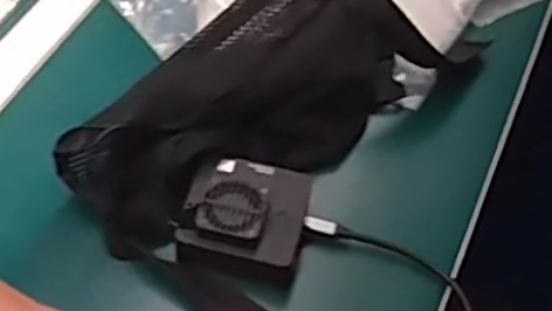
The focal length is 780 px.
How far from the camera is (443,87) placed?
1.917 feet

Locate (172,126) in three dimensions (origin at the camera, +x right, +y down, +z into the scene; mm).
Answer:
(-66, -18, 499)

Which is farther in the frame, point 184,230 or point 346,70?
point 346,70

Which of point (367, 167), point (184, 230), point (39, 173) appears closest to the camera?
point (184, 230)

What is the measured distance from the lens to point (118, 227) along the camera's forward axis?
500 millimetres

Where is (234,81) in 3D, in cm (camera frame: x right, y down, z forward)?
(-2.6, -4.7, 49.3)

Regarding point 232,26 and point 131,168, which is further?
point 232,26

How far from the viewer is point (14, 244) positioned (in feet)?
1.644

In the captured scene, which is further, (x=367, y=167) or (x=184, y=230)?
(x=367, y=167)

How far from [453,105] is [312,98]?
116 millimetres

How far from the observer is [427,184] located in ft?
1.863

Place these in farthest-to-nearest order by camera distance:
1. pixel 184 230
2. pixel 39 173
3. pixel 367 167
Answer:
1. pixel 367 167
2. pixel 39 173
3. pixel 184 230

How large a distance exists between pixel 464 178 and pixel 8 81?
34.9 cm

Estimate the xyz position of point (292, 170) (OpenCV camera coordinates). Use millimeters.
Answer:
(11, 10, 536)

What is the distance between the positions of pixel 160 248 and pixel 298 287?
0.093m

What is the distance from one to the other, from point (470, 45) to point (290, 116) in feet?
0.545

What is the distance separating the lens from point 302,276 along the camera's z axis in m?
0.513

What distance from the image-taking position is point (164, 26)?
0.614 metres

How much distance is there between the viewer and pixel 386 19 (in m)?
0.539

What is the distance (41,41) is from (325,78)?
0.240 m

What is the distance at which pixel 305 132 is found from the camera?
1.757ft

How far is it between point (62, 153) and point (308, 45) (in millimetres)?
173

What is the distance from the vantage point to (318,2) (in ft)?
1.736
